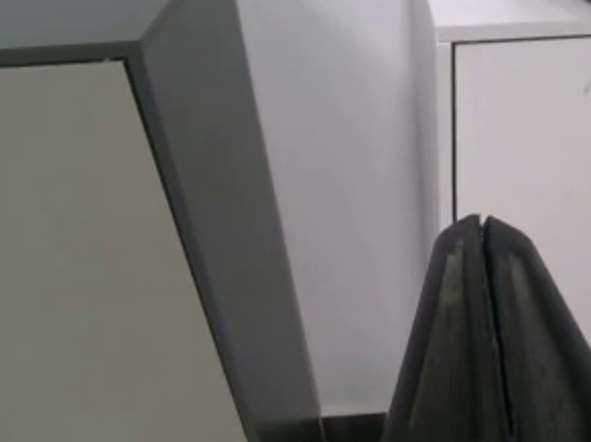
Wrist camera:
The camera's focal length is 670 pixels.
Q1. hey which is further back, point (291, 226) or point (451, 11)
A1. Point (291, 226)

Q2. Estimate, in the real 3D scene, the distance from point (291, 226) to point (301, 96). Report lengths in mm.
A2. Approx. 165 mm

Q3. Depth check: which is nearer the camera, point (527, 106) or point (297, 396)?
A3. Point (527, 106)

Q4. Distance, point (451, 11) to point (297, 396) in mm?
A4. Approx. 547 mm

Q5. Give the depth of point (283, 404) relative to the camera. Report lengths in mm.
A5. Approx. 721 mm

